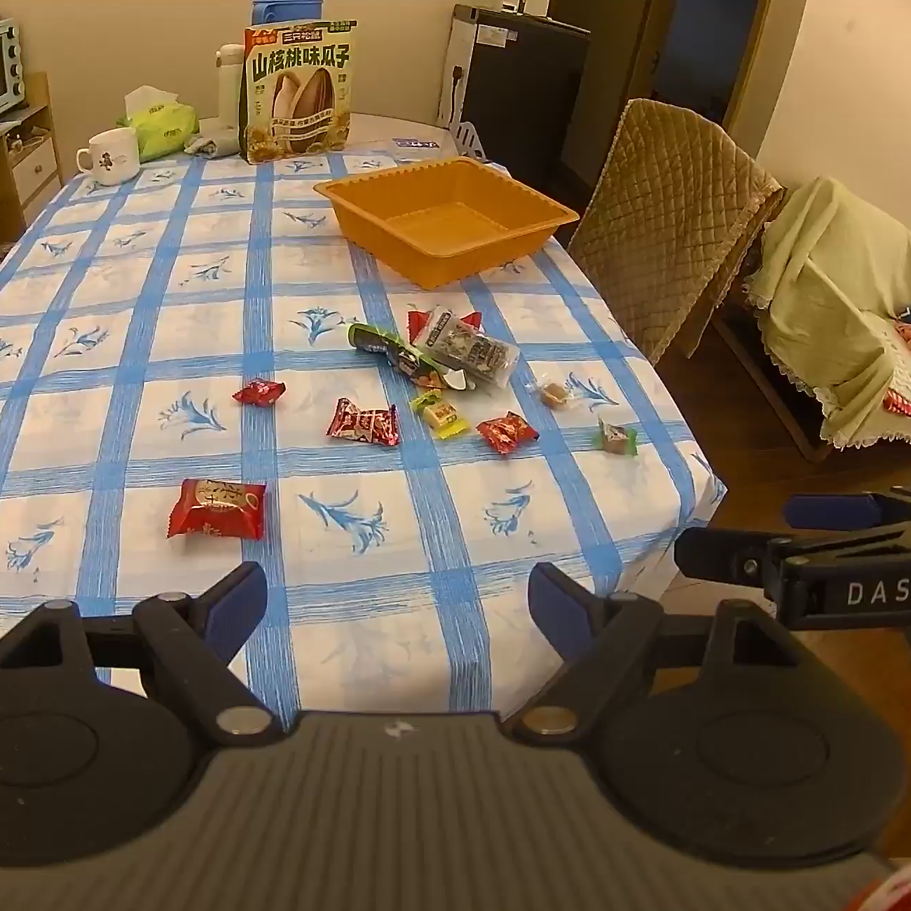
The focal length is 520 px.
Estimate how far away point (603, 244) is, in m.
1.107
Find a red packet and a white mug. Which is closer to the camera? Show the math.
Red packet: pixel (216, 509), depth ≈ 32.3 cm
White mug: pixel (109, 156), depth ≈ 66.4 cm
Compare the depths: 32.3 < 66.4
Closer: red packet
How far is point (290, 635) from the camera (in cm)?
30.4
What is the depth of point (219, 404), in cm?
41.9
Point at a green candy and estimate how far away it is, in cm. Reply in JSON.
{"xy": [616, 437], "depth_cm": 42.9}
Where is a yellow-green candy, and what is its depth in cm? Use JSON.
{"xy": [441, 414], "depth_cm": 42.4}
